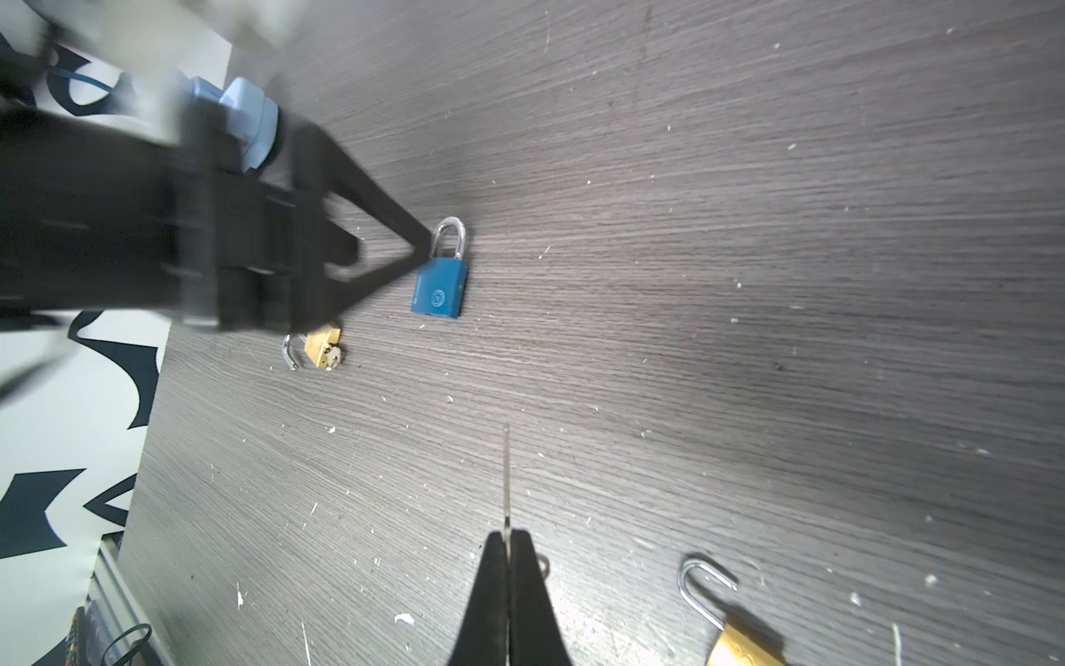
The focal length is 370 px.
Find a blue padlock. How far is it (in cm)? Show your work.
Position in the image: (441, 276)
Edge pixels: (434, 314), (453, 216)
Span in pixels = sqrt((453 - 434)**2 + (314 - 216)**2) = 100 px
True span ~ 6.6 cm
Depth = focal length * true span / span in pixels = 370 * 6.6 / 100 = 24.4 cm
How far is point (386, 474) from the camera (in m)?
0.25
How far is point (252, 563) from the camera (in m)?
0.32
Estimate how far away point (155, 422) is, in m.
0.49
